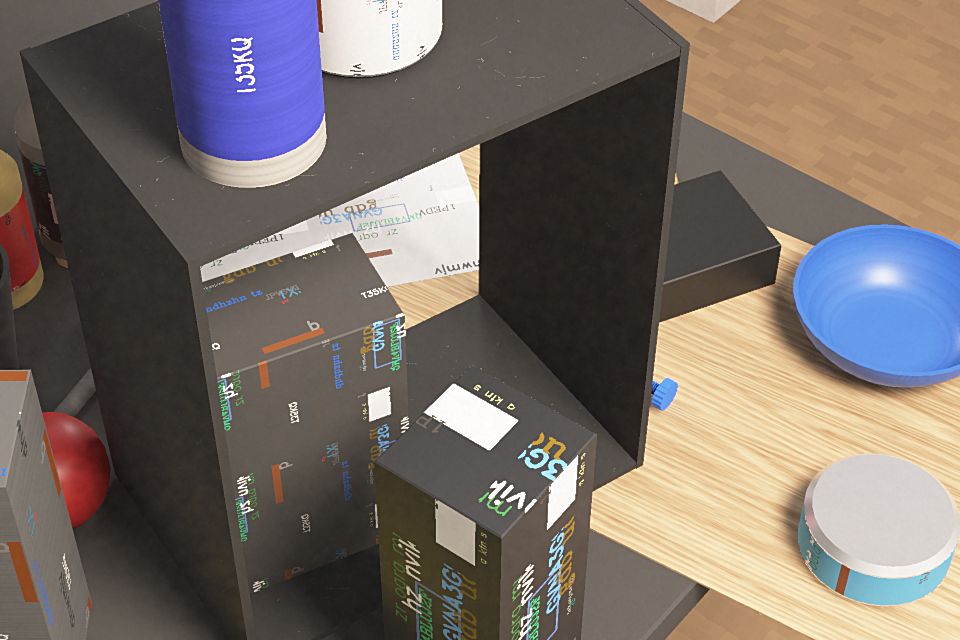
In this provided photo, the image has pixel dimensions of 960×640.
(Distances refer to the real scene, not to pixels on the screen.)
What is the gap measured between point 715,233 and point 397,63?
1.256 feet

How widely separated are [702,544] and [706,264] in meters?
0.19

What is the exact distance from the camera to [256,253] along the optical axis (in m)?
1.18

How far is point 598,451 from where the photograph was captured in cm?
105.9

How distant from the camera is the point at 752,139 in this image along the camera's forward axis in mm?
2516

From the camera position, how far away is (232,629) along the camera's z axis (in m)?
0.95

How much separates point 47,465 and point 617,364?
12.66 inches

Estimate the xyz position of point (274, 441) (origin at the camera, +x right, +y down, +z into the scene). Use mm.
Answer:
(-103, 61, 911)

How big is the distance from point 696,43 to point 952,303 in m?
1.58

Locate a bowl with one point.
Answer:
(884, 304)

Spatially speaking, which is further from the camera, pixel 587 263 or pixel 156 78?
pixel 587 263

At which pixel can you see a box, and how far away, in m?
[307, 402], 0.902 m

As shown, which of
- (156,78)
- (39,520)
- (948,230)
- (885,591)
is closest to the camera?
(156,78)

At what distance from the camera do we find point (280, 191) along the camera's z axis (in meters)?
0.77

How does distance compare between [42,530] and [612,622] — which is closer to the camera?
[42,530]

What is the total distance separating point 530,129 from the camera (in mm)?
994

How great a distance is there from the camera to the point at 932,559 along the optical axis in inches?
38.26

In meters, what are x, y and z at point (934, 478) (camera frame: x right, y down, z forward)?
(0.252, 0.088, 1.009)

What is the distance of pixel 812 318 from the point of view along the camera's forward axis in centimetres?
112.0
